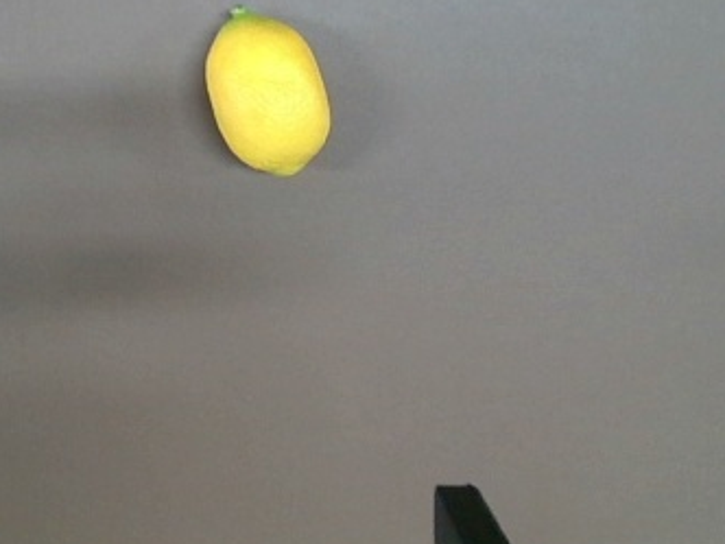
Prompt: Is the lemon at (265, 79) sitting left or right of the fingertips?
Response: Relative to my fingers, the lemon at (265, 79) is on my right.

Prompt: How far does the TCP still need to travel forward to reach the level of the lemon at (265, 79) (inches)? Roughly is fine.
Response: Depth-wise, along the approach, the lemon at (265, 79) lies in front of the fingers by 11 inches.

